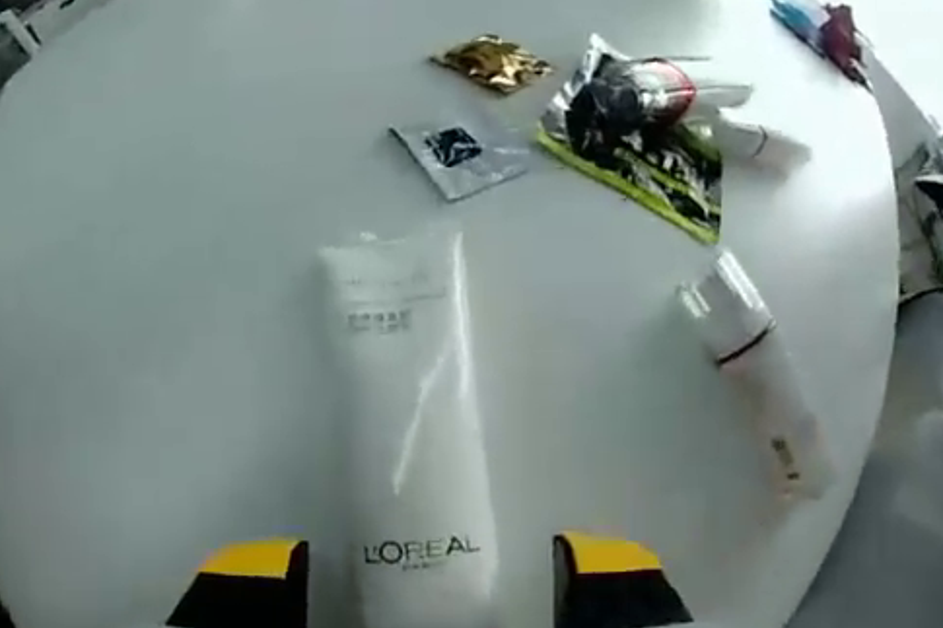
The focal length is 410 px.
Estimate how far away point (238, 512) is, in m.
0.14
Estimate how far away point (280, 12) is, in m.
0.26
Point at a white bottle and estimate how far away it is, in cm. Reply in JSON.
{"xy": [422, 520], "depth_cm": 11.6}
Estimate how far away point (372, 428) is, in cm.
13.5
